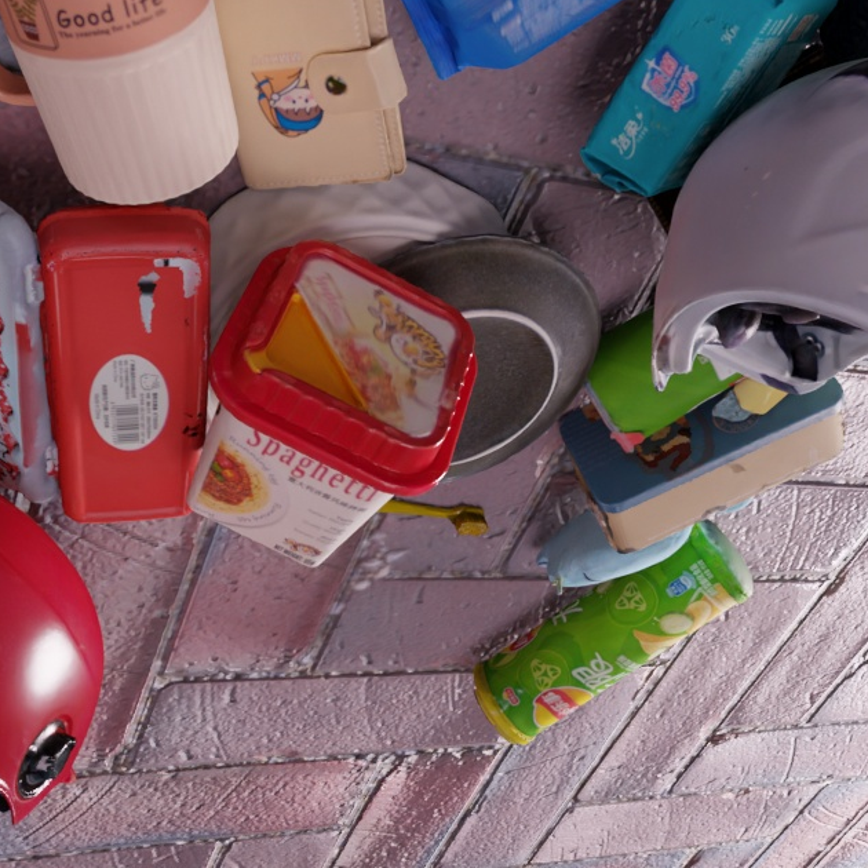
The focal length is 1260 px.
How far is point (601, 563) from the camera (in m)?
0.84
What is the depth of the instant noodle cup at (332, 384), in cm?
60.6
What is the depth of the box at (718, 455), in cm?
81.2
